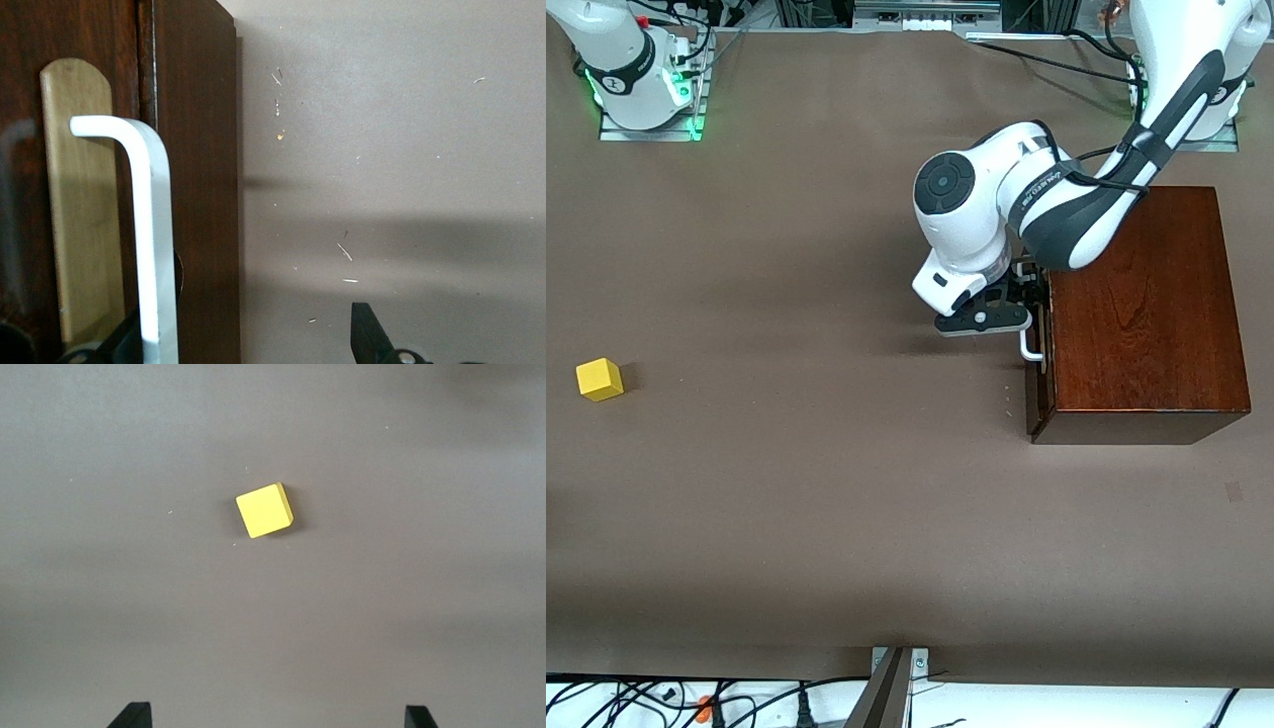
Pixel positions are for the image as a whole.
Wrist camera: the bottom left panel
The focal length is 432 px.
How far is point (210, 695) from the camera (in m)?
0.590
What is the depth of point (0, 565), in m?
0.563
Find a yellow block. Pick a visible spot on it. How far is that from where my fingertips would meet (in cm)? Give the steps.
Where the fingertips would meet: pixel (282, 716), depth ≈ 16.4 cm
Yellow block: pixel (263, 510), depth ≈ 47.7 cm
Forward = object depth - fingertip depth = 47.7 - 16.4 = 31.3 cm
Right of the fingertips ≈ -4.1 cm
Down from the fingertips ≈ -11.4 cm
Distance = √(forward² + right² + down²) = √(31.3² + (-4.1)² + (-11.4)²) = 33.6 cm
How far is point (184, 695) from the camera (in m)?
0.592
